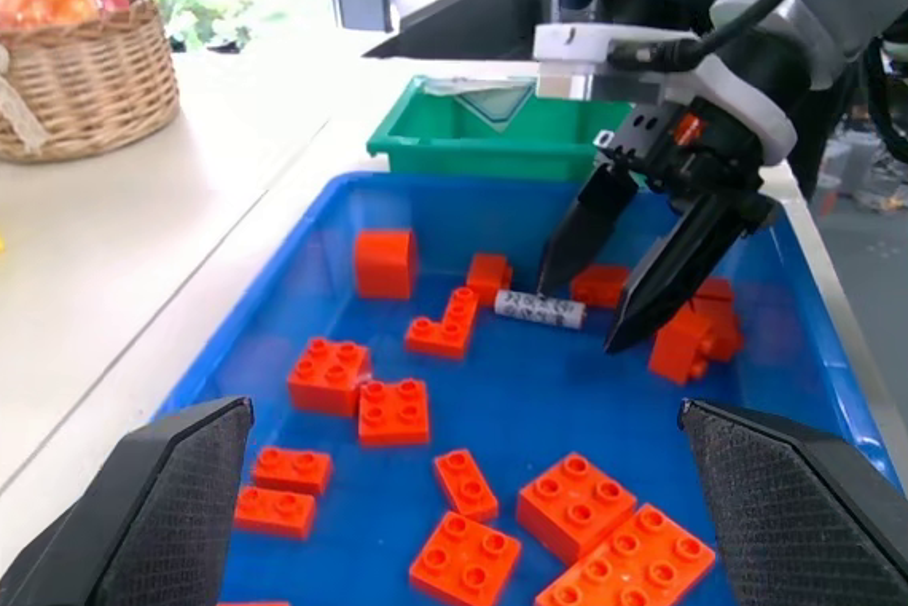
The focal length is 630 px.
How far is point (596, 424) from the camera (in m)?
0.271
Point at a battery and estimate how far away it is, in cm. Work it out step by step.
Location: (540, 310)
Edge pixels: (496, 301), (586, 317)
Apparent span = √((586 - 496)² + (317 - 301)²) = 91 px
Actual span ≈ 4.5 cm
Distance from the camera = focal length × actual span / apparent span = 630 × 4.5 / 91 = 31.2 cm
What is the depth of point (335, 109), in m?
0.599
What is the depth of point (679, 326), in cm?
27.7
